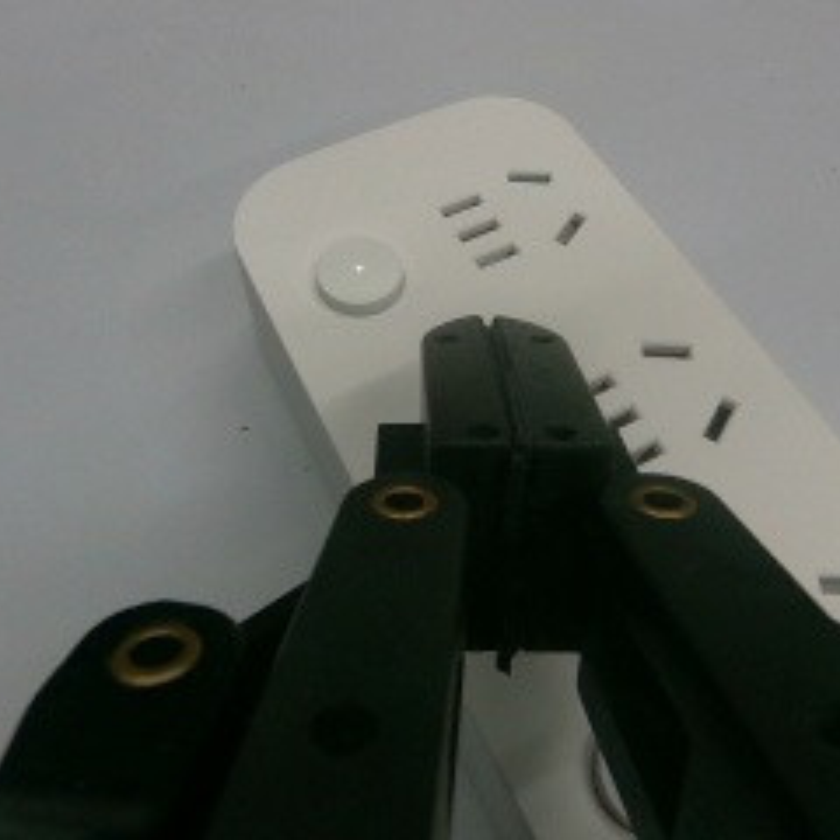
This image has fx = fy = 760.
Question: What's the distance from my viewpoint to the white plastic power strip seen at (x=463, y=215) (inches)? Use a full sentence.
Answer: The range from the camera to the white plastic power strip seen at (x=463, y=215) is 5.3 inches.

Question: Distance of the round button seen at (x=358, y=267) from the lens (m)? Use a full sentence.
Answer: In camera coordinates, the round button seen at (x=358, y=267) has a depth of 0.128 metres.

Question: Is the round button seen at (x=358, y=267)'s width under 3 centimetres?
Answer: Yep

